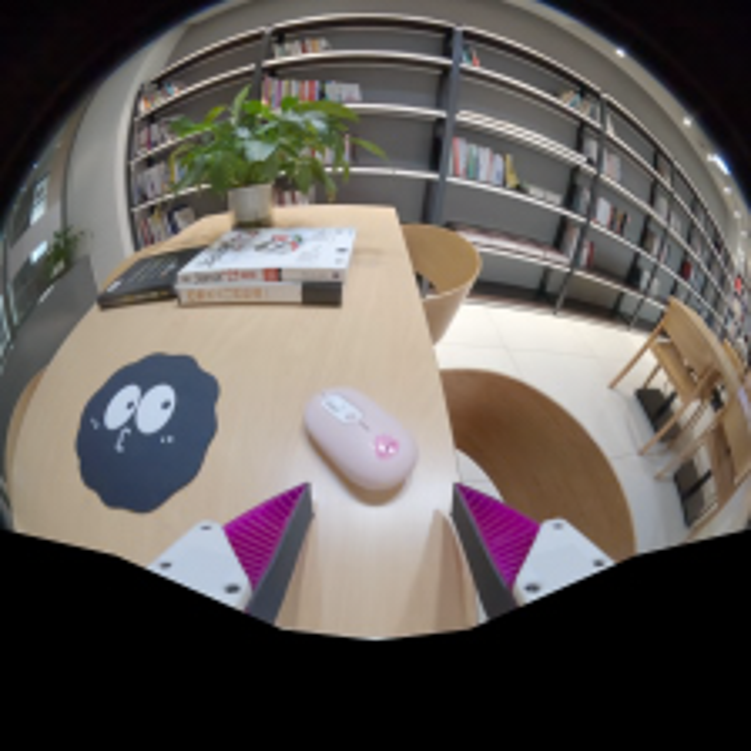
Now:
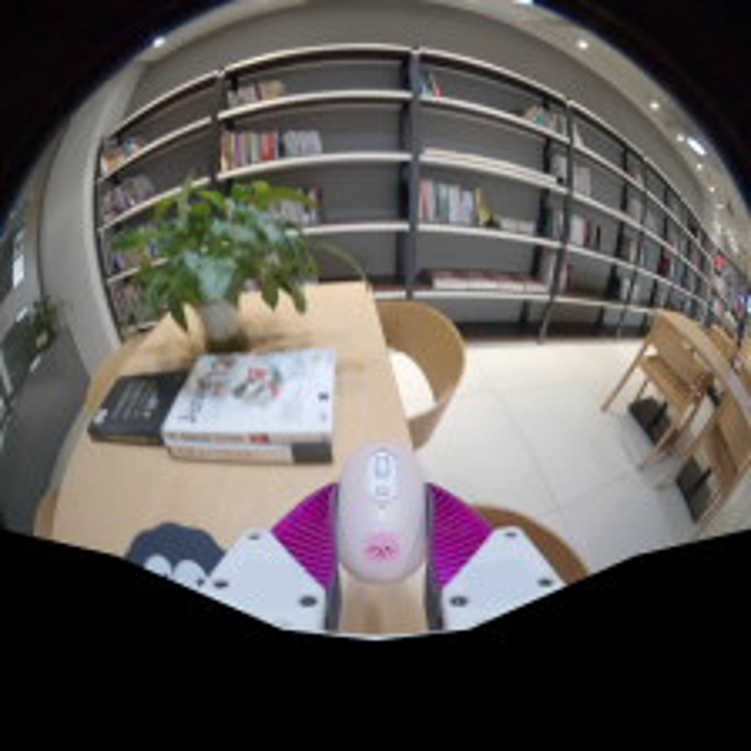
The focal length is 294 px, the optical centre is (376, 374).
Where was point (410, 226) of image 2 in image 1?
[440, 176]
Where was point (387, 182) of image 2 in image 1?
[421, 137]
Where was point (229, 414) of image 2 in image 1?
[247, 259]
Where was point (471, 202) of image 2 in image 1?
[501, 166]
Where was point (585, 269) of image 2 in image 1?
[607, 251]
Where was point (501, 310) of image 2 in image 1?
[521, 274]
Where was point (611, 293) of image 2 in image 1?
[631, 282]
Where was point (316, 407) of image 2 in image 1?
[333, 255]
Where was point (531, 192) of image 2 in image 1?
[561, 168]
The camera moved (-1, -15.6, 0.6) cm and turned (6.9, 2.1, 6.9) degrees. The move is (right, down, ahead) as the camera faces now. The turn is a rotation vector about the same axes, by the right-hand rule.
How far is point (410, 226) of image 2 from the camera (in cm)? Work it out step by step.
Match in image 1: (440, 176)
Lens distortion: too large to triangulate
Depth by eye ~ 148.7 cm
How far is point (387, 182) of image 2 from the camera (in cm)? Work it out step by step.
Match in image 1: (421, 137)
Lens distortion: too large to triangulate
Depth by eye ~ 161.4 cm
